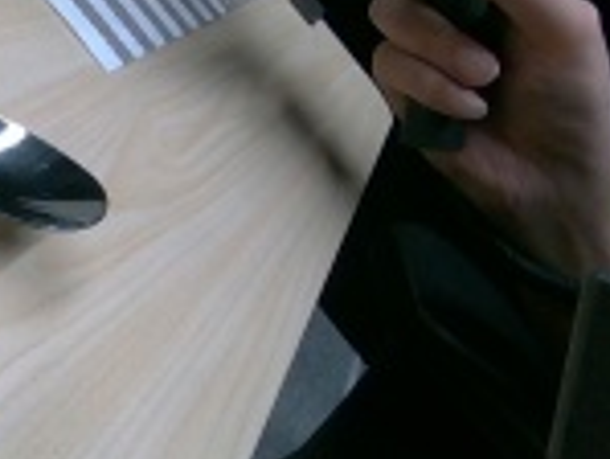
(1) distance camera point (96, 120)
Roughly is fine. Spell it out.
Solution: ten inches
(2) Where along the depth axis is point (30, 120), counting from the camera? Roughly is fine. Spell it out.
Solution: nine inches
(3) So how far away from us is point (96, 301) in this picture? Roughly is fine. Spell it out.
Solution: eight inches
(4) Please determine whether point (26, 149) is closer to the camera than point (272, 133). Return a boolean.
Solution: true
(5) What's the length of the vector from point (96, 301) to point (272, 133)? Roughly is fine. Spell it out.
Solution: seven inches
(6) What distance separates point (178, 6) from point (26, 149)? Roughly is fine. Spell it out.
Solution: seven inches
(7) From the camera's point of view, is point (178, 6) or point (178, 141) farther away?
Solution: point (178, 6)
